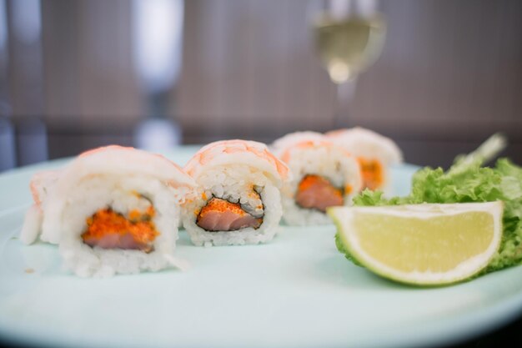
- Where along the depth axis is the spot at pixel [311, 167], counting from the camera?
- 363 mm.
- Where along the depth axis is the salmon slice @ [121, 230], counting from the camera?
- 279 mm.
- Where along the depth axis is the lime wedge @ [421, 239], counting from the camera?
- 262 mm.
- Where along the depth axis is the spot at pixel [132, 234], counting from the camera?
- 280 mm.
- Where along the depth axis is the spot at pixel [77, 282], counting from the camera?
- 264 mm.
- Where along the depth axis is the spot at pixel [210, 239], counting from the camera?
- 313 mm.
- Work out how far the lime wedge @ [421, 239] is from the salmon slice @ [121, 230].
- 109 mm.
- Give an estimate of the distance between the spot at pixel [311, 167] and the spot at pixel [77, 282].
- 139 mm.
